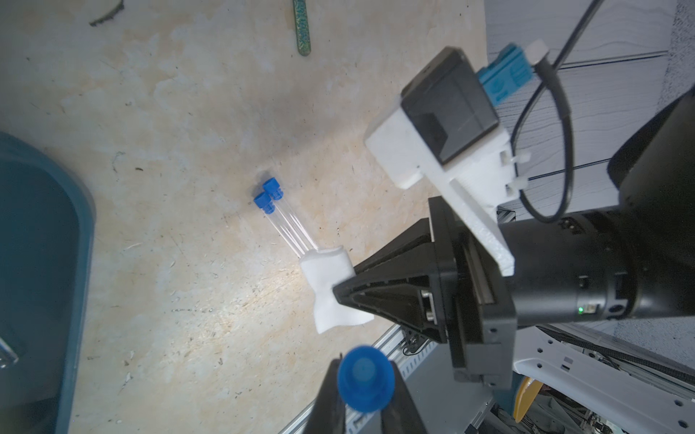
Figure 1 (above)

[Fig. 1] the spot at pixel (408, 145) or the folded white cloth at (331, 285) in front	spot at pixel (408, 145)
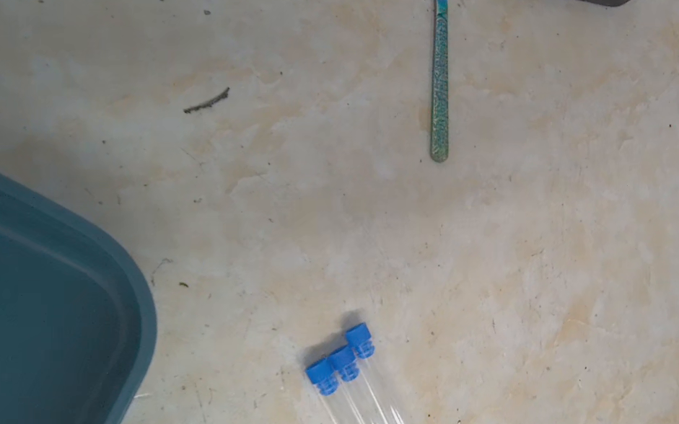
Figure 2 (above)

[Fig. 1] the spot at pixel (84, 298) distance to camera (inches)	6.1
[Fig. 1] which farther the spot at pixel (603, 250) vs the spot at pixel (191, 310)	spot at pixel (191, 310)
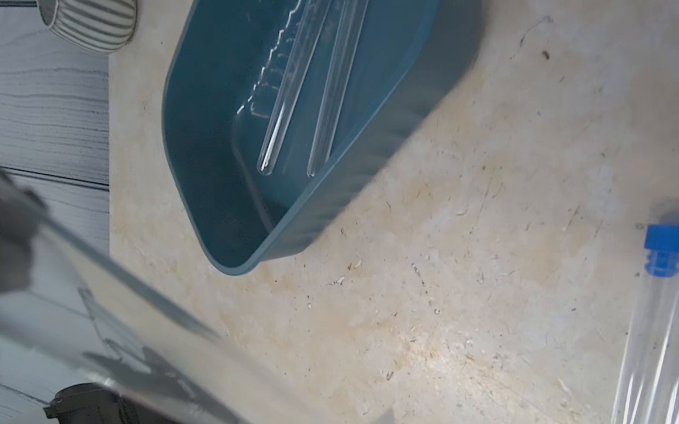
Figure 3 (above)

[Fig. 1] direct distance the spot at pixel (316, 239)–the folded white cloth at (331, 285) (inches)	6.0
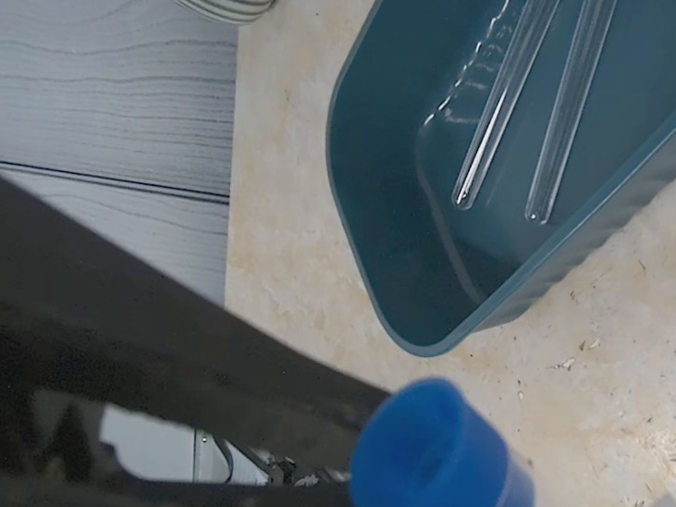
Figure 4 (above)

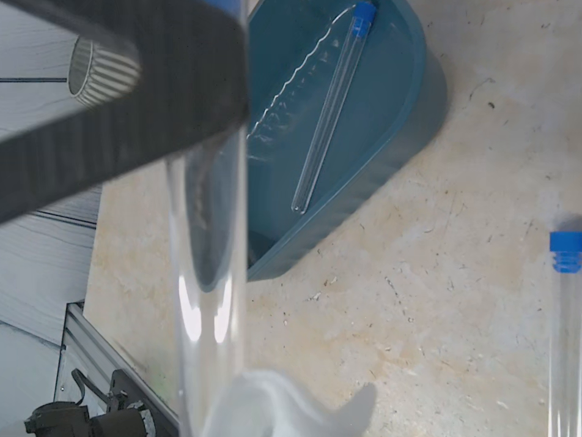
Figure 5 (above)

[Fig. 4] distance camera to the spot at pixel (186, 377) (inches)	2.8
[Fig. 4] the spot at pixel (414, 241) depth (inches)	14.6
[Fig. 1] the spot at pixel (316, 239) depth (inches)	12.2
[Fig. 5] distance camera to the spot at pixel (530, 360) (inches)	9.2
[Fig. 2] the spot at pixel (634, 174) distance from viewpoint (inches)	17.3
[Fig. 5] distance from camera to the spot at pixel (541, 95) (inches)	9.5
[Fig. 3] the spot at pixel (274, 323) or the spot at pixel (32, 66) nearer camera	spot at pixel (274, 323)
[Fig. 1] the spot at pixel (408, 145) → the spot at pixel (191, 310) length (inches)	10.3
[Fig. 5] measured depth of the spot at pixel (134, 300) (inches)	21.4
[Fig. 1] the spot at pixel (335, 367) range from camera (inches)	3.4
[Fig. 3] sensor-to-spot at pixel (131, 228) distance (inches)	22.0
